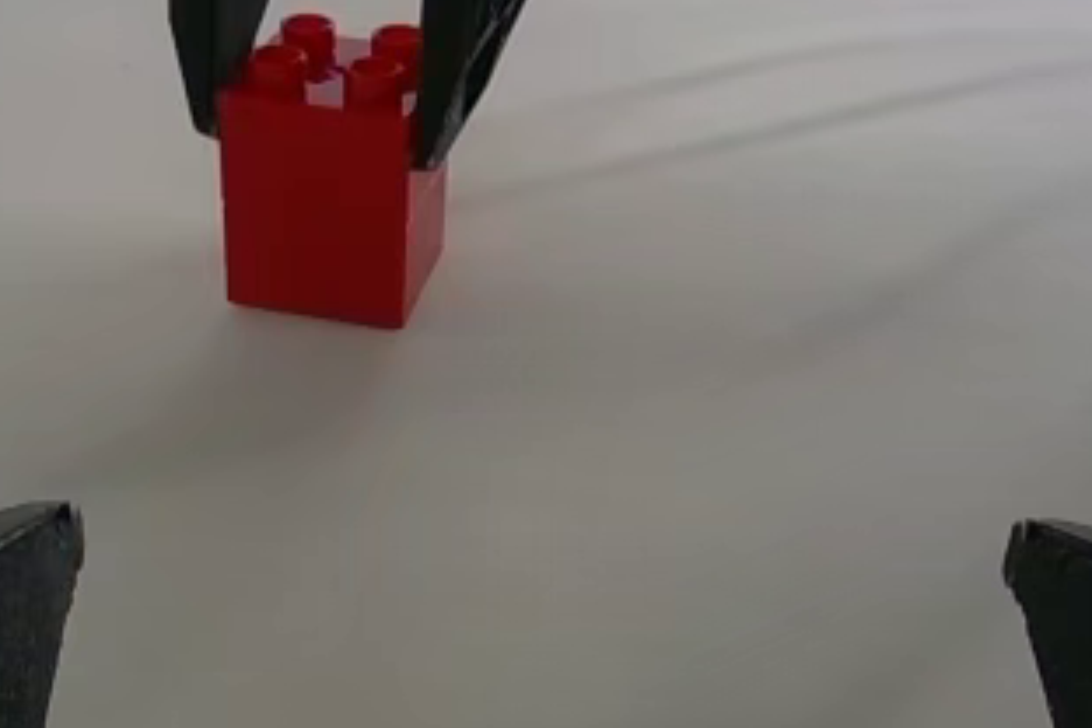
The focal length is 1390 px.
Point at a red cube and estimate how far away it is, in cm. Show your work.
Location: (330, 208)
Edges: (330, 22), (330, 316)
Span in the image = 316 - 22 = 294 px
Real span: about 4.8 cm
Depth = focal length * real span / span in the image = 1390 * 4.8 / 294 = 22.7 cm
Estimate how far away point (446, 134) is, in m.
0.220
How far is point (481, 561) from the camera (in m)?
0.185
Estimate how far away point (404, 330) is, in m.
0.231
